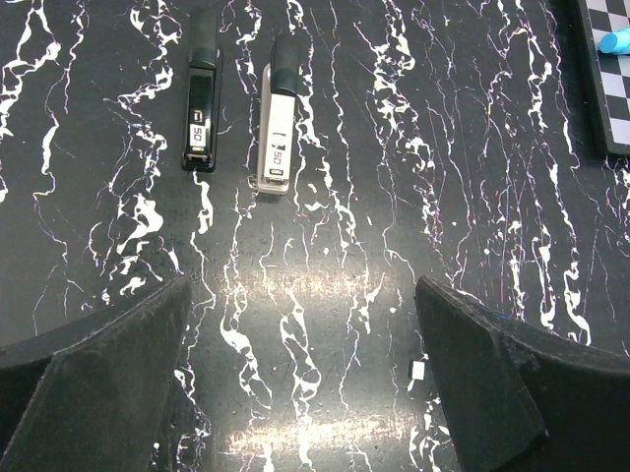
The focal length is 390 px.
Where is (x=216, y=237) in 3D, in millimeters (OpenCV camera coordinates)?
(-88, -2, 369)

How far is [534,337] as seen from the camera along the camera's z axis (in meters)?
0.089

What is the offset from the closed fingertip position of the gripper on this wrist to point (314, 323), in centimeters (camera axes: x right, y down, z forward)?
(0.8, 6.2, 22.2)

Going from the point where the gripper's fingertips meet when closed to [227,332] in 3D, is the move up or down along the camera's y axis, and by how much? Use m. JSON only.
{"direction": "down", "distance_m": 0.067}

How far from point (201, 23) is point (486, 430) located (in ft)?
1.281

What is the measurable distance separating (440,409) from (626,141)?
17.02 inches

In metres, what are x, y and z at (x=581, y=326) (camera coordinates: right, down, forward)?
(0.316, 0.101, 0.440)

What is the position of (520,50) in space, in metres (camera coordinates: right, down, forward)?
(0.293, -0.260, 0.526)

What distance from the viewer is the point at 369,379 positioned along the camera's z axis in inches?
14.57

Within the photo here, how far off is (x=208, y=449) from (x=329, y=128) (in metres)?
0.336

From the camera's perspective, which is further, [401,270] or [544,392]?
[401,270]

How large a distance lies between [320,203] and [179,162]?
0.146m

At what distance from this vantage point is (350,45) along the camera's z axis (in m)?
0.461

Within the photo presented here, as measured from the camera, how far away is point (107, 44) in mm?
391

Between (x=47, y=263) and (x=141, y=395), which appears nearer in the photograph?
(x=141, y=395)

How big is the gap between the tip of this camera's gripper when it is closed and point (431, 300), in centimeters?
4.8

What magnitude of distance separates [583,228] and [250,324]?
0.424 m

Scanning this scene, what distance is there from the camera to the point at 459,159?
0.457m

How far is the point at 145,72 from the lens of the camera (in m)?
0.393

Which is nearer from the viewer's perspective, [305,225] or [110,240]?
[110,240]

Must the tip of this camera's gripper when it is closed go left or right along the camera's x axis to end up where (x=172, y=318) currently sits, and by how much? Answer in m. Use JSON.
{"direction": "left", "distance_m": 0.043}

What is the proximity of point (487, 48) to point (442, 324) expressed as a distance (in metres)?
0.520

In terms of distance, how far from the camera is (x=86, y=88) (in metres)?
0.374

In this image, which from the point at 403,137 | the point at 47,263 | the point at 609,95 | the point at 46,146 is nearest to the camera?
the point at 47,263

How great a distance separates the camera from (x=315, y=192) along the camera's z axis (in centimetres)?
40.4

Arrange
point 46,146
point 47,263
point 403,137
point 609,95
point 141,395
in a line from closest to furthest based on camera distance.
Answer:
1. point 141,395
2. point 47,263
3. point 46,146
4. point 403,137
5. point 609,95

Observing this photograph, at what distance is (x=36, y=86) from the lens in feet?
1.195
